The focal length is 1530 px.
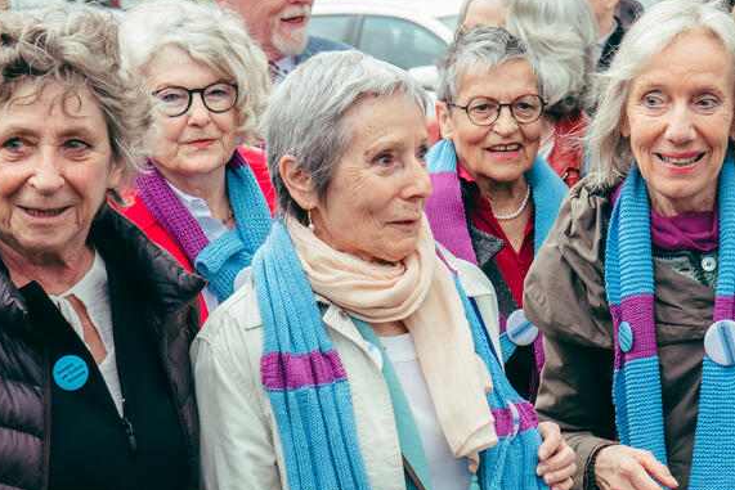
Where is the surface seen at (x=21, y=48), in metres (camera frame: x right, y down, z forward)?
(-0.58, -0.33, 2.61)

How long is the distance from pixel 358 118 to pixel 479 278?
461 millimetres

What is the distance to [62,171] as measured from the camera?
2610 millimetres

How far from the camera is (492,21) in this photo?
4.24 metres

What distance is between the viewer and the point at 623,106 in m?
3.26

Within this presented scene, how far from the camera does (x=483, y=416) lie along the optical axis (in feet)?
9.01

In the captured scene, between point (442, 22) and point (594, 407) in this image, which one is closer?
point (594, 407)

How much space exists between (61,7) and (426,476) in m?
1.07

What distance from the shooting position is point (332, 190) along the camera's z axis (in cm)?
283

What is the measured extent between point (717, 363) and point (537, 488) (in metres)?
0.45

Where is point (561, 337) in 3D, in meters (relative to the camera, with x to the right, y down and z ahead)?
(0.41, 0.19, 3.19)

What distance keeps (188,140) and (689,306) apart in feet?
4.25

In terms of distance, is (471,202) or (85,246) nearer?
(85,246)

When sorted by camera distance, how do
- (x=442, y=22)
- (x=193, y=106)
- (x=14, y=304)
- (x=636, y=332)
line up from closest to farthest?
(x=14, y=304)
(x=636, y=332)
(x=193, y=106)
(x=442, y=22)

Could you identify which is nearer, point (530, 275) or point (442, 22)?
point (530, 275)

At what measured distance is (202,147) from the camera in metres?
3.69

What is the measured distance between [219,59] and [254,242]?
0.46 m

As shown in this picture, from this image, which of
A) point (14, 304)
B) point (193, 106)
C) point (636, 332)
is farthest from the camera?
point (193, 106)

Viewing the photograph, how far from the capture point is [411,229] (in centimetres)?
286

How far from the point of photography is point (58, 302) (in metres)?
2.65

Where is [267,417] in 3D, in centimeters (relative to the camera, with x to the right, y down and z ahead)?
(-18, 30, 269)

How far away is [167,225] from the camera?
11.8 feet

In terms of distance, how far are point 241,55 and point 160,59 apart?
7.9 inches
